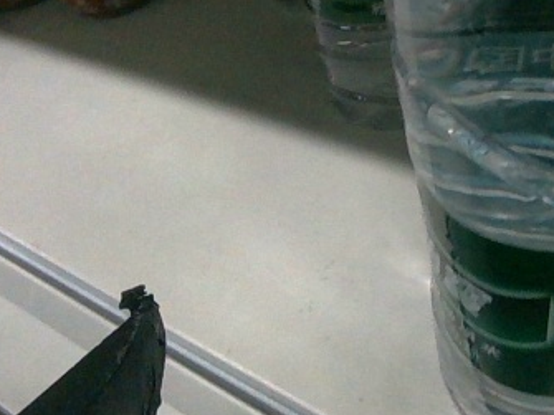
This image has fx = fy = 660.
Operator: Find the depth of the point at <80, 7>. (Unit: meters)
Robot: Depth: 0.416 meters.
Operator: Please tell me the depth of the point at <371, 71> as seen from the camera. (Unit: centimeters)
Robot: Close to 27.8 centimeters.
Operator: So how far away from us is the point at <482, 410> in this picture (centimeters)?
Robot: The camera is 16.6 centimeters from the point at <482, 410>.
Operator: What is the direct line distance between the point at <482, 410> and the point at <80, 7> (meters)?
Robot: Somewhere around 0.349 meters.
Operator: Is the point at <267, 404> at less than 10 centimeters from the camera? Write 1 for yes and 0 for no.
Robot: 0
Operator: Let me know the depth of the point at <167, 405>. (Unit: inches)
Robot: I'd estimate 10.2 inches.
